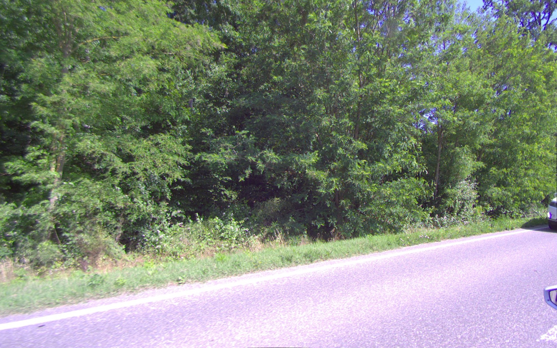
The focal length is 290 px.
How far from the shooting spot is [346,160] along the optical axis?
9.21 meters

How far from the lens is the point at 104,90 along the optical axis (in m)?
6.55

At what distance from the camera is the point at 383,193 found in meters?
8.62

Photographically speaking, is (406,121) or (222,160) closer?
(222,160)

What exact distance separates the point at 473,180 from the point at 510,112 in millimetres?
5650

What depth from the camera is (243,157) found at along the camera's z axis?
29.3ft

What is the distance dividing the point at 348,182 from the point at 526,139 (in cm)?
1265

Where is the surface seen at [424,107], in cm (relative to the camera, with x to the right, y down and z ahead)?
(506, -233, 1003)

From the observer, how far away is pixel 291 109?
10709 mm

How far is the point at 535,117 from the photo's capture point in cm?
1398

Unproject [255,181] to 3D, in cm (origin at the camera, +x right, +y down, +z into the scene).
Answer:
(-158, 34, 1811)

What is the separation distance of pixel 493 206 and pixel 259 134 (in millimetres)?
14899

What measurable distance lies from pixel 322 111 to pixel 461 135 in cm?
662

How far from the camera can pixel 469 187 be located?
1503cm

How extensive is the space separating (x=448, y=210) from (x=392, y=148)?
5.37 metres

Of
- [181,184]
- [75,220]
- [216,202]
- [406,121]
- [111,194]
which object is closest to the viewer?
[75,220]

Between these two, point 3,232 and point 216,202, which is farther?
point 216,202

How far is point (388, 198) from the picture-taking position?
9221 millimetres

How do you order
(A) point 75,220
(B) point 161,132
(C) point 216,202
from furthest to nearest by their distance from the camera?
(C) point 216,202 > (B) point 161,132 > (A) point 75,220

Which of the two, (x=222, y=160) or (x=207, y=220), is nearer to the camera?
(x=222, y=160)

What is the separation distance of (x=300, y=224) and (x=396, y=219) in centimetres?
334

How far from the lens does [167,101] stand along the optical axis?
8.71m

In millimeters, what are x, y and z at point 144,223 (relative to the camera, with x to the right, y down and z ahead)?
(-4599, 1545, 9677)
